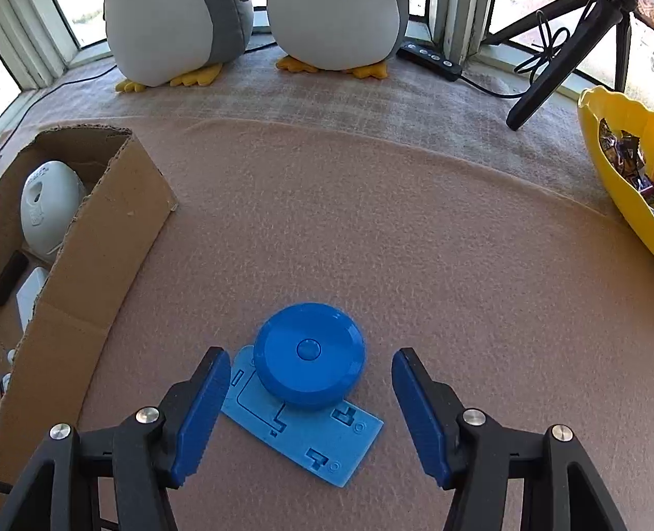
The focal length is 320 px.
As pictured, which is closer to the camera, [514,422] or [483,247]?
[514,422]

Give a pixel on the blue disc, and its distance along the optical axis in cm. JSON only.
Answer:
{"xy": [309, 354], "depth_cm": 13.4}

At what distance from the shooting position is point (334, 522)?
0.373 feet

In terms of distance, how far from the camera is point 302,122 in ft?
0.748

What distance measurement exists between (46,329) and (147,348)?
61mm

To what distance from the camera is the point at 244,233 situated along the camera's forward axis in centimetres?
18.4

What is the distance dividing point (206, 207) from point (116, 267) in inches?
2.76

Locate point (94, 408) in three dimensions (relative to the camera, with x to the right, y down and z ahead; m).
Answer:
(-0.137, 0.085, 0.138)

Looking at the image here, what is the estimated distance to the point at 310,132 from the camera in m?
0.219

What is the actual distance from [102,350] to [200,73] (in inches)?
10.88

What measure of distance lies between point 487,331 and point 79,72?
69.0 centimetres

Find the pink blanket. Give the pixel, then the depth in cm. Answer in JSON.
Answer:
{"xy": [412, 232], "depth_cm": 17.8}

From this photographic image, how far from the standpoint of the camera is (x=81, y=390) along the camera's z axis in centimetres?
13.4

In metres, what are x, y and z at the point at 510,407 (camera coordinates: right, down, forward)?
(0.095, 0.071, 0.132)

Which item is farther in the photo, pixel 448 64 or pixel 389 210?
pixel 448 64

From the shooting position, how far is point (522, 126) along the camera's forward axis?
223 millimetres

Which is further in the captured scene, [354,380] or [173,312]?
[173,312]

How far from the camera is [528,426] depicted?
0.126 m

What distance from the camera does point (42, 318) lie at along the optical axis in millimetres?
102
